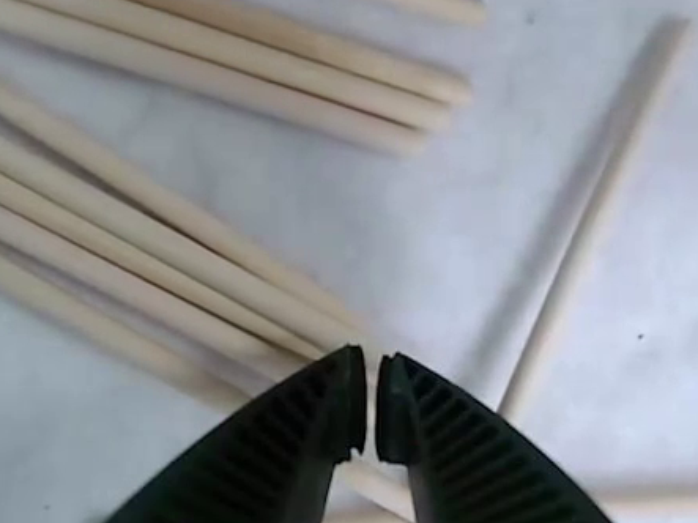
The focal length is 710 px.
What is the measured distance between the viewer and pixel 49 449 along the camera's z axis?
139 millimetres

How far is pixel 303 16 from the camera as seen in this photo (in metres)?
0.13

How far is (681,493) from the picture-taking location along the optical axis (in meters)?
0.14

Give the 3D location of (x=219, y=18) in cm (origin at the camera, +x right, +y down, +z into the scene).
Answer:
(-2.3, -4.4, 13.4)

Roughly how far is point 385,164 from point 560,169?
0.113ft

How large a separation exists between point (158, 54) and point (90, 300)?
0.05 metres

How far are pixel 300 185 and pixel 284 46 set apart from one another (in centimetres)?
2.5

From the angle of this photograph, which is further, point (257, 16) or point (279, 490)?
point (257, 16)

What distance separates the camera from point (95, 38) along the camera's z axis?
133 mm

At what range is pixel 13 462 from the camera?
0.454 ft

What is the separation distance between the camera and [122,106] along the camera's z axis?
13.5cm

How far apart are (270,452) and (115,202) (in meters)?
0.06

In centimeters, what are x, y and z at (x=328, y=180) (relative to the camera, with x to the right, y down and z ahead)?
(-0.4, -1.5, 13.7)

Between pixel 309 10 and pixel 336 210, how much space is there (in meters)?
0.04

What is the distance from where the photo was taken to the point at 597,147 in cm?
13.8

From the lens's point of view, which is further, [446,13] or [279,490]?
[446,13]

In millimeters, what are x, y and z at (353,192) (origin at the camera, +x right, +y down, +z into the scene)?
(1, -13, 137)

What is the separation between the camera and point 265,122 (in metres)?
0.14

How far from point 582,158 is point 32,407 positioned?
0.378 ft

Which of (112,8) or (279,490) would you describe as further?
(112,8)

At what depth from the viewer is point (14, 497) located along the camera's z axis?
0.14m
